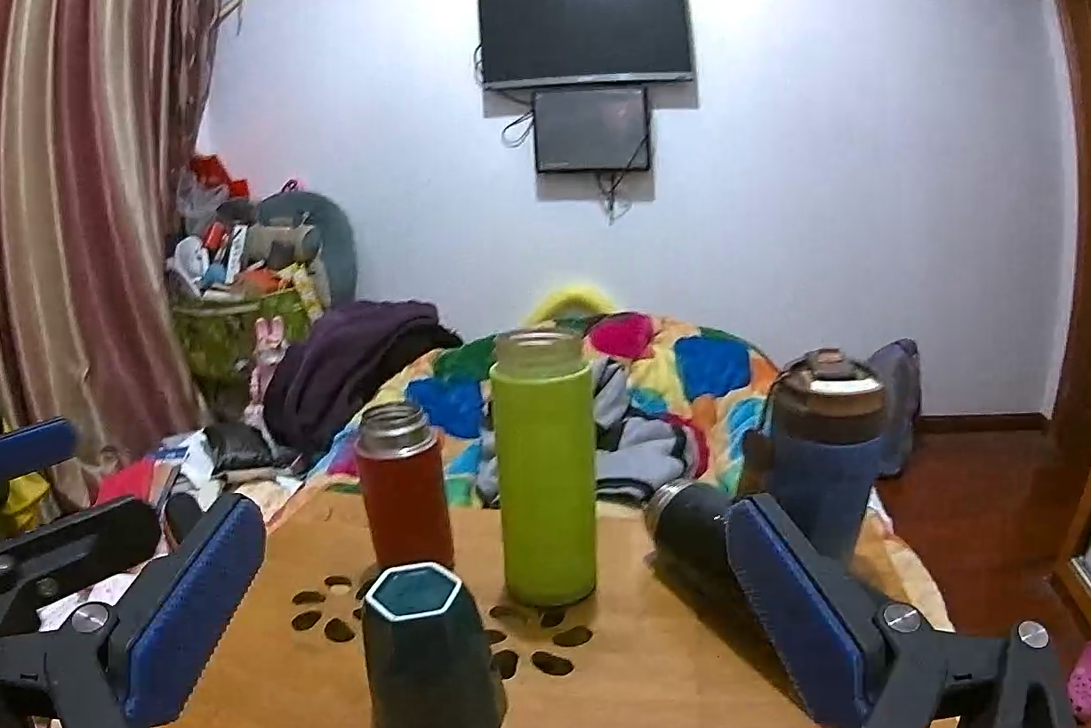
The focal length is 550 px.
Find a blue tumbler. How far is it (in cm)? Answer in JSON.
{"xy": [827, 400], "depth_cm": 27.6}
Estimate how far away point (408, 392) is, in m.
1.021
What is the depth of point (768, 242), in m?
1.752
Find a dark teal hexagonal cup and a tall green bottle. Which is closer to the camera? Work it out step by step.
Dark teal hexagonal cup: at (437, 692), depth ≈ 22.1 cm
Tall green bottle: at (541, 384), depth ≈ 30.9 cm
Comparison: 22.1 < 30.9
Answer: dark teal hexagonal cup
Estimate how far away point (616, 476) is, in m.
0.638
